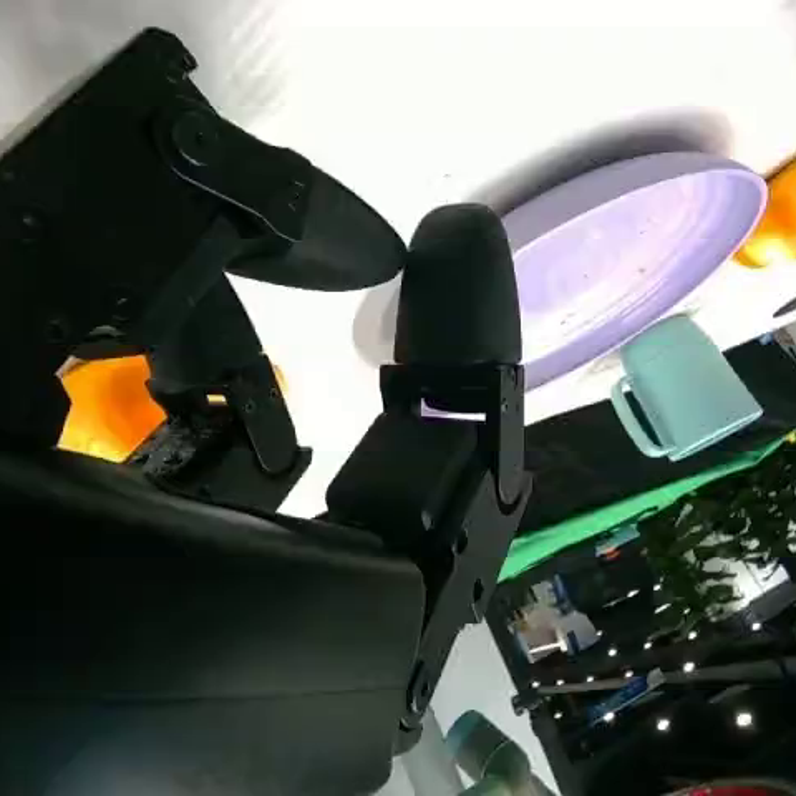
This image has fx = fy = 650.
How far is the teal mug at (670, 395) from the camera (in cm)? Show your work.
Real span ≈ 9.1 cm
Edge pixels: (625, 428), (724, 358)
Apparent span = √((724 - 625)² + (428 - 358)²) = 121 px
Distance from the camera = focal length × real span / apparent span = 650 × 9.1 / 121 = 48.9 cm
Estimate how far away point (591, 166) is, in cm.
25.2
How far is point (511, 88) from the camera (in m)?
0.192
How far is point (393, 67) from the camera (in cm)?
16.6
